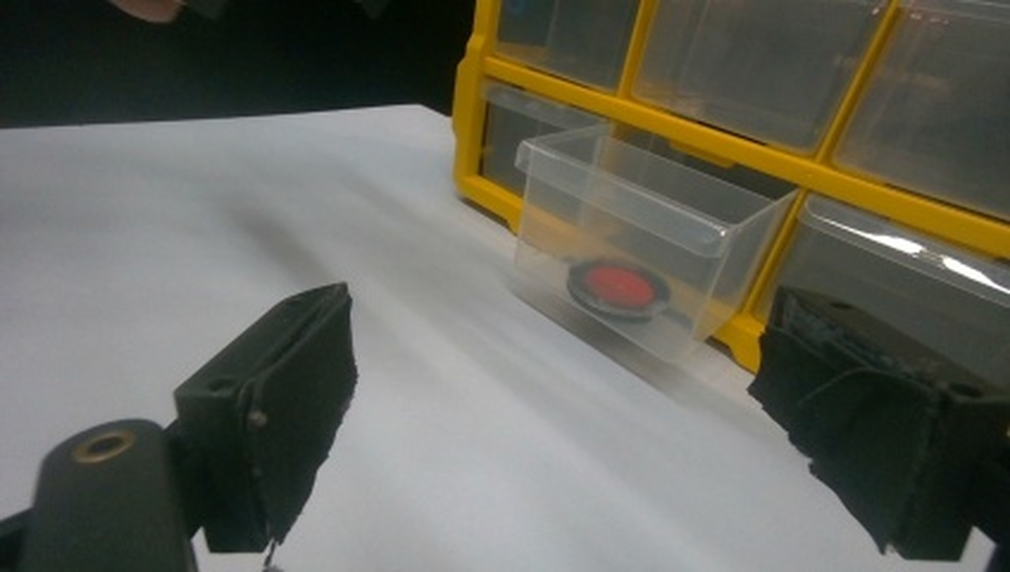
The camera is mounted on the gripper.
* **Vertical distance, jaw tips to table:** 118 mm.
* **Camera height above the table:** 182 mm.
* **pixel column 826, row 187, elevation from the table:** 112 mm.
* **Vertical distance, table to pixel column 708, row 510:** 0 mm.
